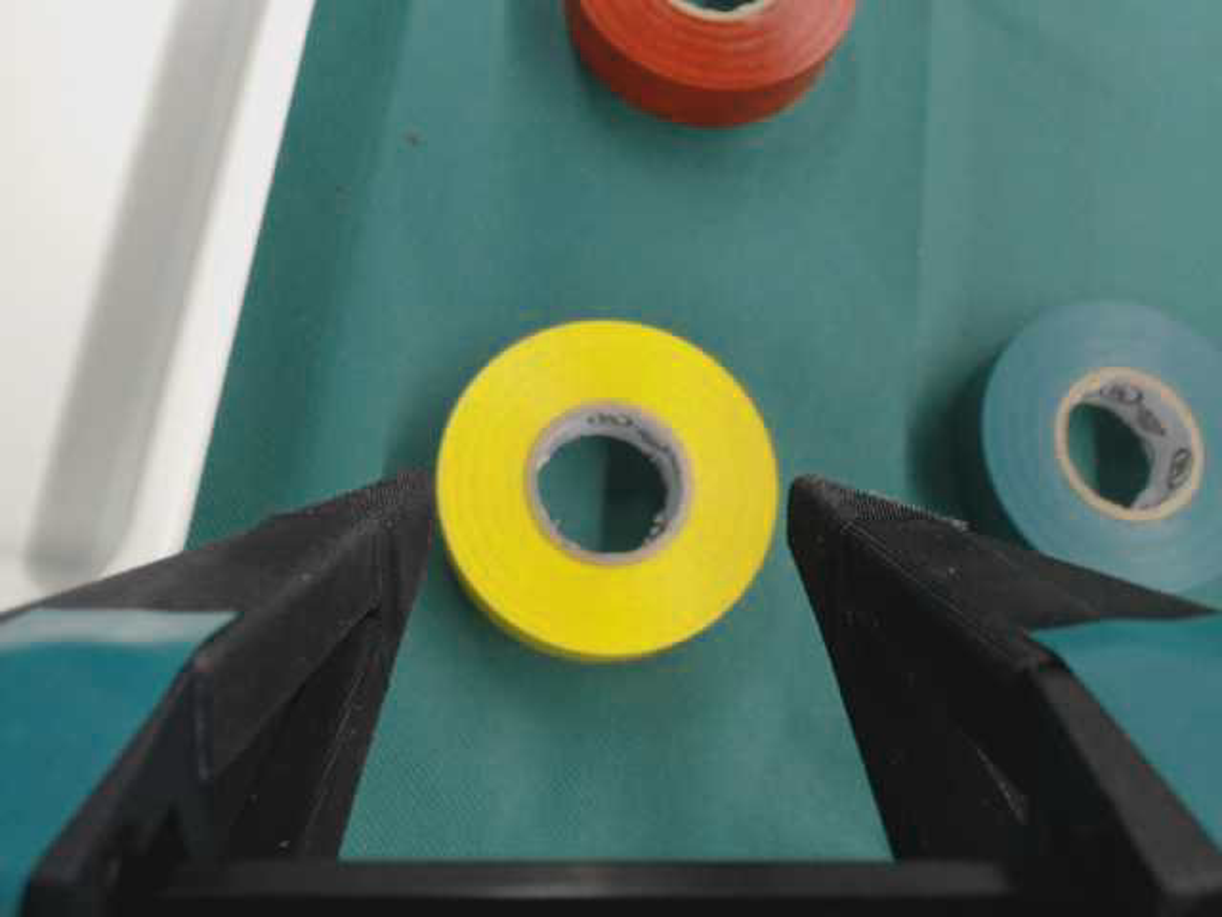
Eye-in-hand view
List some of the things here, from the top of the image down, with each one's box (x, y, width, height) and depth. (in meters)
- red tape roll: [565, 0, 290, 126], 0.291 m
- white plastic tray: [0, 0, 313, 609], 0.287 m
- blue tape roll: [981, 302, 241, 290], 0.285 m
- yellow tape roll: [437, 321, 342, 340], 0.268 m

